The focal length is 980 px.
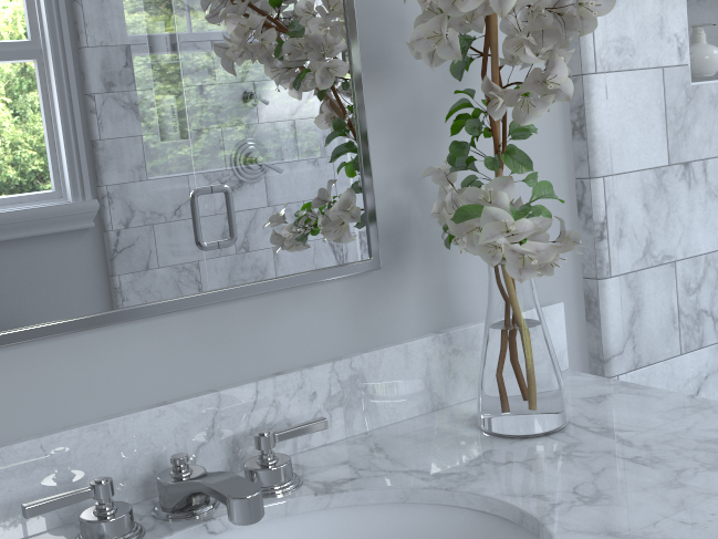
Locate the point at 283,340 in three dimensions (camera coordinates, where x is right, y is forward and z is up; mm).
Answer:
(-100, 1301, -94)

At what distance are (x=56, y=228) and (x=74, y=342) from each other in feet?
0.46

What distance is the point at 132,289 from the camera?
45.2 inches

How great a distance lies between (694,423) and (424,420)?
0.36 meters

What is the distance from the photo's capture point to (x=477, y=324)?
146 centimetres

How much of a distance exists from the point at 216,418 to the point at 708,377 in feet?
10.4

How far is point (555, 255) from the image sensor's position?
43.4 inches

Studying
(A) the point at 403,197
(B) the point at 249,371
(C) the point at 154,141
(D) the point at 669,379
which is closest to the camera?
(C) the point at 154,141

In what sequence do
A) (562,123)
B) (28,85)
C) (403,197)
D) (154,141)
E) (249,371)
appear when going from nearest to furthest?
1. (28,85)
2. (154,141)
3. (249,371)
4. (403,197)
5. (562,123)

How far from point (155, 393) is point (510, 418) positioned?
45cm

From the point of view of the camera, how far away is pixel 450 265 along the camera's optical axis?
4.77 ft

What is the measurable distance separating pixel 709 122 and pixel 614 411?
10.7ft

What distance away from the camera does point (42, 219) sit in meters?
1.08

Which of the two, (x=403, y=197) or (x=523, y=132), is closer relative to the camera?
(x=523, y=132)

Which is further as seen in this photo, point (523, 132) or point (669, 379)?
point (669, 379)

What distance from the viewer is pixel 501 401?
1.28m

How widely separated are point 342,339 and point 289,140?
0.29 metres

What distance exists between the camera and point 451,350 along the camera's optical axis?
144cm

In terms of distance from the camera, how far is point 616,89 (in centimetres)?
450

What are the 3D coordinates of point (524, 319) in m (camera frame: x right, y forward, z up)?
(0.21, 1.27, -0.06)

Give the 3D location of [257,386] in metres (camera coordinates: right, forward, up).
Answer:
(-0.13, 1.26, -0.15)

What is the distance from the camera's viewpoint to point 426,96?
1407 mm

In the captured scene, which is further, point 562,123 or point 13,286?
point 562,123
